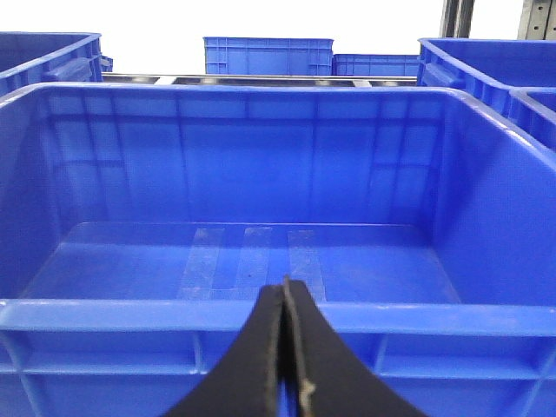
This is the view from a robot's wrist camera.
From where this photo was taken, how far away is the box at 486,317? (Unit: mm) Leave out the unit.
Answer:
154
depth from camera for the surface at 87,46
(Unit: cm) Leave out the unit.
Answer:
63.7
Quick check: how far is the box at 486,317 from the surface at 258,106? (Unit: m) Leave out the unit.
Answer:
0.311
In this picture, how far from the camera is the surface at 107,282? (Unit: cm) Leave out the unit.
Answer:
39.2
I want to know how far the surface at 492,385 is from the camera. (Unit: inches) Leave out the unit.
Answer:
7.0
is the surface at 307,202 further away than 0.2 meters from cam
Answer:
yes
